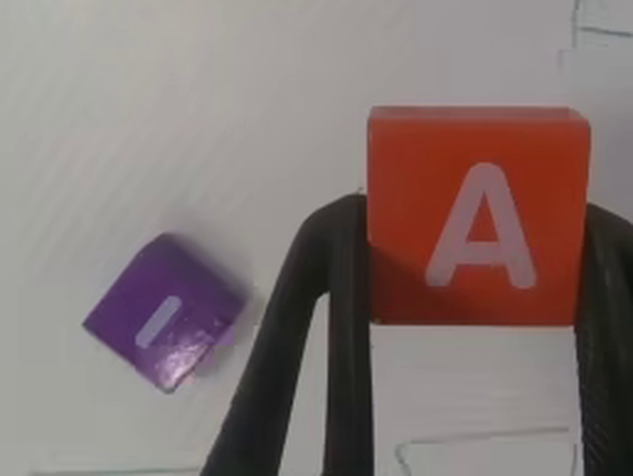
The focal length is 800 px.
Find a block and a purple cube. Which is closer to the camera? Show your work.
Block: at (474, 168), depth: about 11.2 cm
Purple cube: at (168, 309), depth: about 20.4 cm
Comparison: 11.2 < 20.4
Answer: block
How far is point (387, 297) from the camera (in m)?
0.119
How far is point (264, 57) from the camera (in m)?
0.201
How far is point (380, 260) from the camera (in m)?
0.117
